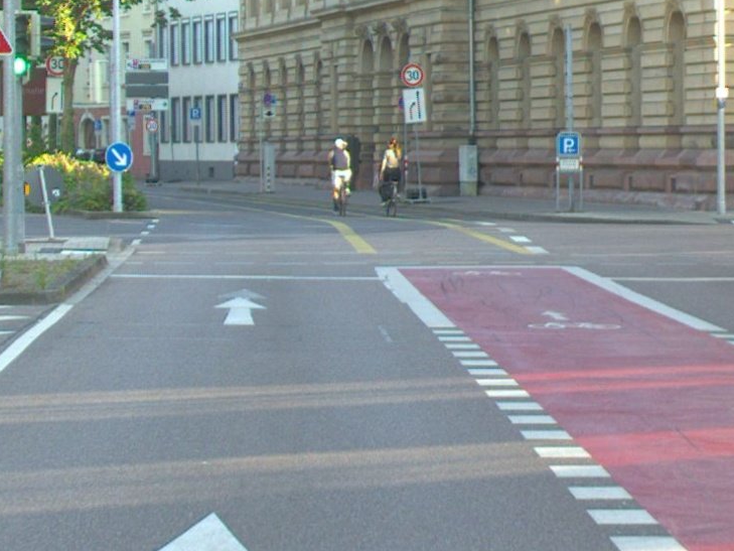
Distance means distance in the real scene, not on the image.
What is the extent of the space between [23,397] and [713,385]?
14.0 feet

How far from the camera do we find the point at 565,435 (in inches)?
681

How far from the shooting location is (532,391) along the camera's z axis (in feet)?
66.3

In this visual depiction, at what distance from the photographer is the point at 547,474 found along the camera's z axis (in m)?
15.4

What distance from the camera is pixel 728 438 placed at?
57.0 feet

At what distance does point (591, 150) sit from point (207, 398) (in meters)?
55.3

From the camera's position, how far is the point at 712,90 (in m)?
76.0

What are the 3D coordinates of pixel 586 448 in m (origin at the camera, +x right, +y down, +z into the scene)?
(1.07, 0.84, 16.81)

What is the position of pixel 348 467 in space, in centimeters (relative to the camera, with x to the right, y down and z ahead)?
(-8, 87, 1566)

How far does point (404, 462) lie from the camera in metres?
15.9

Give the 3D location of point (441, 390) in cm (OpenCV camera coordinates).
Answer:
(44, 67, 2039)

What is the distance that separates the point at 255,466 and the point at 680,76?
62.4 m

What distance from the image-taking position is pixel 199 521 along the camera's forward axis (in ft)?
44.0

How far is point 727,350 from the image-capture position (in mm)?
24341

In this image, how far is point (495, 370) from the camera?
2212 centimetres
